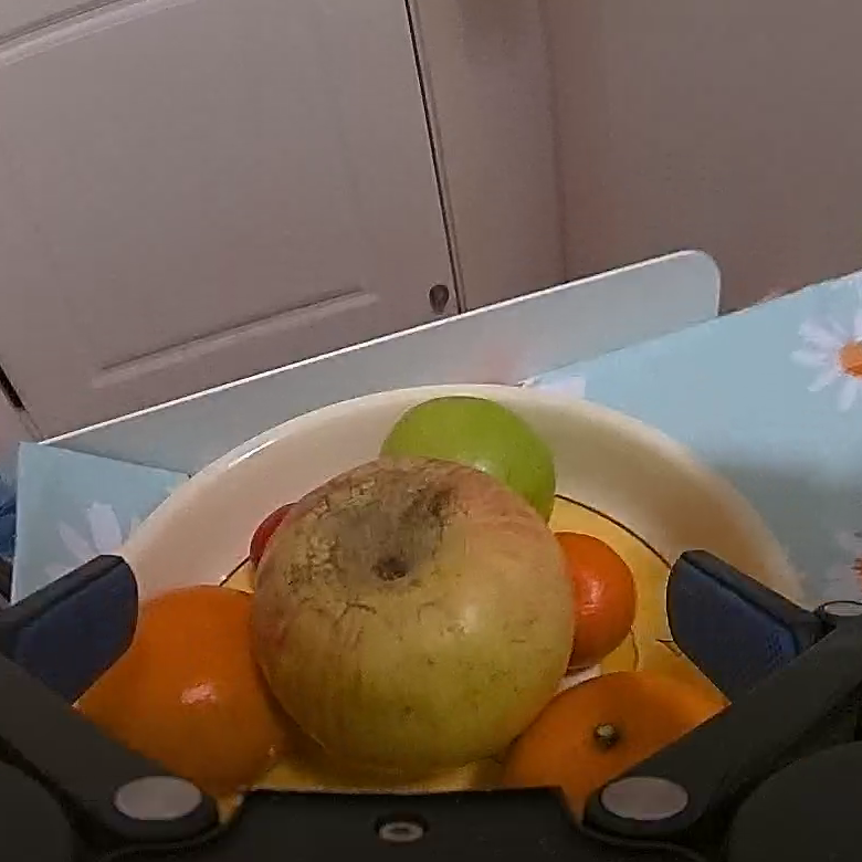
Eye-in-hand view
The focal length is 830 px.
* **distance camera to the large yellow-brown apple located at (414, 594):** 15.7 cm
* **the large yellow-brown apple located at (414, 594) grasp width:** 6.7 cm
